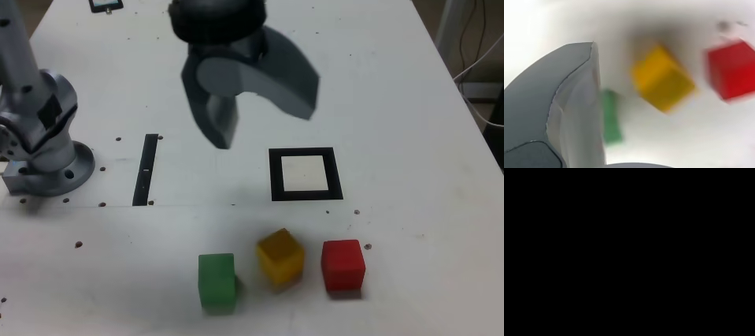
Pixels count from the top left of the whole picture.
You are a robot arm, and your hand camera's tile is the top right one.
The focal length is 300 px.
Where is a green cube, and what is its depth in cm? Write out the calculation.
Position in the image: (612, 116)
Opposite edges: (610, 89), (613, 144)
Size in pixels = √((613 - 610)² + (144 - 89)²) = 55 px
True size ≈ 5.6 cm
Distance = focal length × true size / size in pixels = 300 × 5.6 / 55 = 30.5 cm
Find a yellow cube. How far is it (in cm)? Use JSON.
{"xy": [662, 79], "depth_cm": 26.5}
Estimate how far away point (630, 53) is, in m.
0.29
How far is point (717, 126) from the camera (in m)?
0.36
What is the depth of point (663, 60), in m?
0.27
